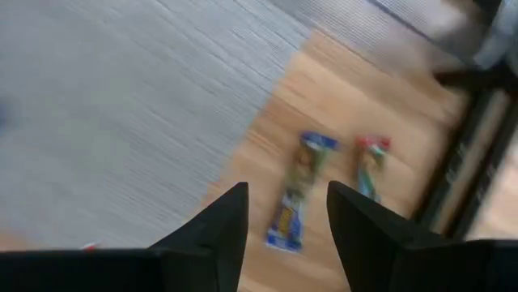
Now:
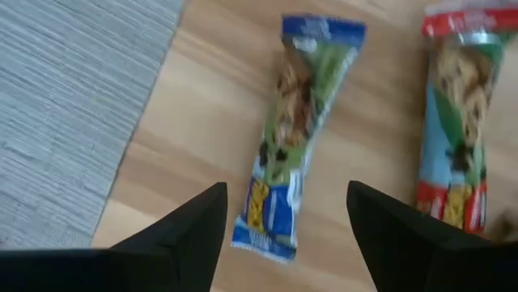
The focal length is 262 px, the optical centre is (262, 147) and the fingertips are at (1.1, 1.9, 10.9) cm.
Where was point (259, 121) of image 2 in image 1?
[285, 177]
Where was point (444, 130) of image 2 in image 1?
[365, 185]
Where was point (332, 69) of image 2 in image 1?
[323, 157]
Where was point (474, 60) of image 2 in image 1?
[374, 158]
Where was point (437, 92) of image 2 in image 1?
[362, 168]
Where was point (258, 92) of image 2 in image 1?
[285, 162]
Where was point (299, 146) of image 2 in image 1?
[308, 191]
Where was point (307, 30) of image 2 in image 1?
[313, 139]
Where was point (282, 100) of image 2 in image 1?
[301, 169]
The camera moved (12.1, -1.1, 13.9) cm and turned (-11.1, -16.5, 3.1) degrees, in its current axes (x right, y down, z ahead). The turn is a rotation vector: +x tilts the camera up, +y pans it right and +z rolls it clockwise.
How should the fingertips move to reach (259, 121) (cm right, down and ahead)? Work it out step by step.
Same point in image 1: (285, 177)
Lens distortion: small
Without the rotation = (285, 177) rotated by (11.1, 16.5, -3.1) degrees = (366, 123)
Disparity in x = 366 - 259 = 107 px
Pixels from centre = 366 - 262 = 104 px
Depth = (focal length * move right - pixels from centre * move ahead) / disparity = (262 * 12.1 - 104 * 13.9) / 107 = (3170.2 - 1445.6) / 107 = 1724.6 / 107 = 16.1 cm
Right of the camera = (x - centre x) * depth / focal length = (259 - 262) * 16.1 / 262 = -0.2 cm
Down from the camera = (y - centre y) * depth / focal length = (121 - 147) * 16.1 / 262 = -1.6 cm
Offset = (right, down, depth) - fingertips = (-0.2, -1.6, 16.1) - (1.1, 1.9, 10.9) = (-1.3, -3.5, 5.2) cm
Between the fingers? no
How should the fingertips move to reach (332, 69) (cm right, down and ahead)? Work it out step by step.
Same point in image 1: (323, 157)
Lens distortion: small
Without the rotation = (323, 157) rotated by (11.1, 16.5, -3.1) degrees = (412, 98)
Disparity in x = 412 - 332 = 80 px
Pixels from centre = 412 - 262 = 150 px
Depth = (focal length * move right - pixels from centre * move ahead) / disparity = (262 * 12.1 - 150 * 13.9) / 80 = (3170.2 - 2085) / 80 = 1085.2 / 80 = 13.6 cm
Right of the camera = (x - centre x) * depth / focal length = (332 - 262) * 13.6 / 262 = 3.6 cm
Down from the camera = (y - centre y) * depth / focal length = (69 - 147) * 13.6 / 262 = -4.0 cm
Offset = (right, down, depth) - fingertips = (3.6, -4.0, 13.6) - (1.1, 1.9, 10.9) = (2.5, -5.9, 2.7) cm
Between the fingers? no
